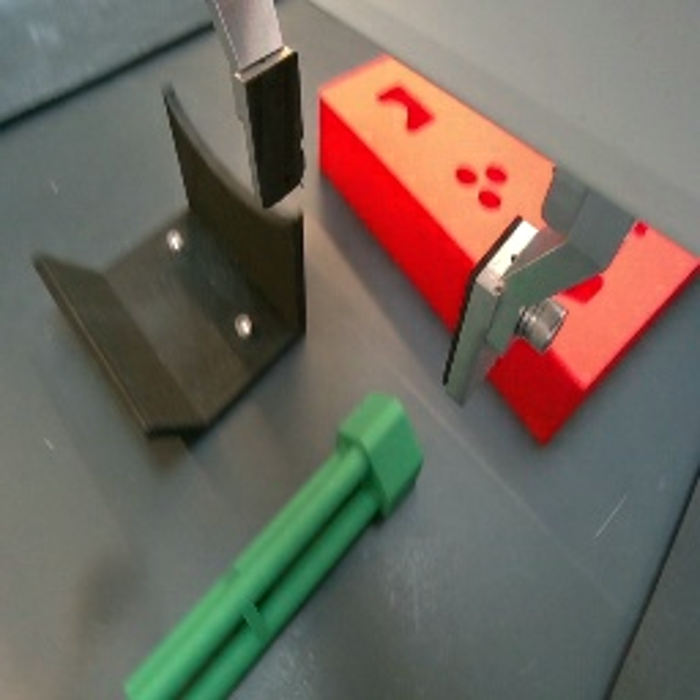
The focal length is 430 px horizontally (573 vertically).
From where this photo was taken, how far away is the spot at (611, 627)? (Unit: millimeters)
205
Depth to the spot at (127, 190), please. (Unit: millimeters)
327
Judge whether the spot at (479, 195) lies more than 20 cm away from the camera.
Yes
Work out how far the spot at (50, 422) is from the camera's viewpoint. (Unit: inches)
9.4
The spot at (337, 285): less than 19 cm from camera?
No
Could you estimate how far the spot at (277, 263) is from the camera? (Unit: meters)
0.245
